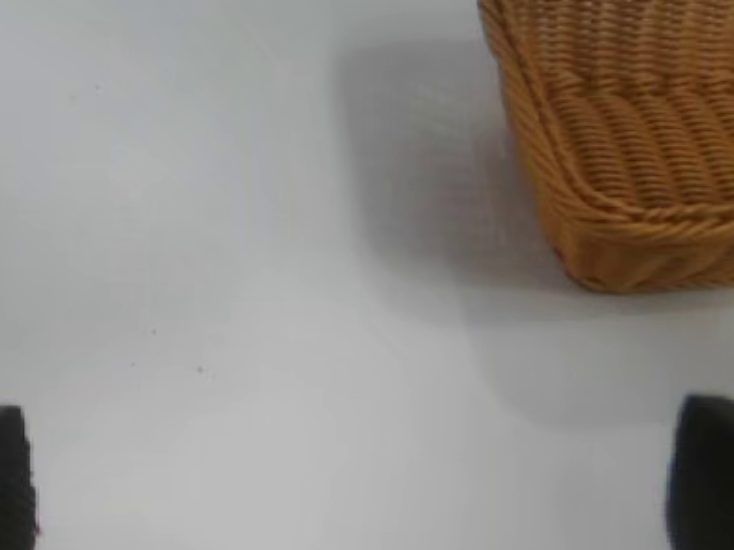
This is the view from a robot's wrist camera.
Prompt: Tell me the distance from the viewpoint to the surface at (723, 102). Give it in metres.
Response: 0.537

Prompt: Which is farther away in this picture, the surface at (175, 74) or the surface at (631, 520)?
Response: surface at (175, 74)

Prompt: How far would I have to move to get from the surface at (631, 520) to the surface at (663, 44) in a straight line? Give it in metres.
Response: 0.268

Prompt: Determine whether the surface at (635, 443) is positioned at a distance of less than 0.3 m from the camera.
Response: no

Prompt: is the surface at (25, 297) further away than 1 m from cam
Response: no

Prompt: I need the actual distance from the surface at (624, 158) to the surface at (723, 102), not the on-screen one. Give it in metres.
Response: 0.082

